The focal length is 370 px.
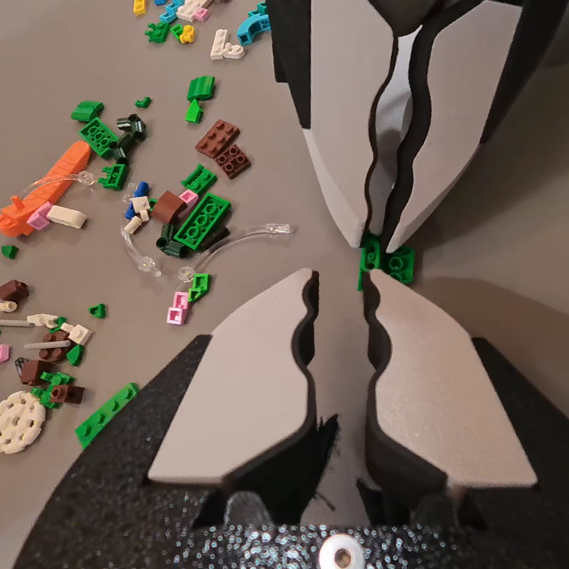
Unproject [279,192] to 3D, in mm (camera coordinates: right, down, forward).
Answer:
(0, -50, 210)

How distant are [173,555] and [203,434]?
2.2 cm

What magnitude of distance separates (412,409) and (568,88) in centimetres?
20.9

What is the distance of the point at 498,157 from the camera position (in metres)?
0.177

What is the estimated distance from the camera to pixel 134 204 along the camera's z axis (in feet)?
0.747

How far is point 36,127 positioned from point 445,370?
0.325 metres

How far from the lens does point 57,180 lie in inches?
10.06

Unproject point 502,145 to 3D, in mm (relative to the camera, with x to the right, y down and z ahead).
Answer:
(113, -71, 179)

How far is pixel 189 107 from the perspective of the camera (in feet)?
0.826

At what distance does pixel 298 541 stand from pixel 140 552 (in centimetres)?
2.3

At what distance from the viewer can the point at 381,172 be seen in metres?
0.196

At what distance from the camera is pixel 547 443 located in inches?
2.40

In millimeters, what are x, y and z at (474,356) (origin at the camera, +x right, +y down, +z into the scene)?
(46, 17, 82)

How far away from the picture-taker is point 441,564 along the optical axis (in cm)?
4.5

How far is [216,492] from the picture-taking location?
63mm

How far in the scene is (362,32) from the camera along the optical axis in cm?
11.8

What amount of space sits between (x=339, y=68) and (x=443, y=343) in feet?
0.312
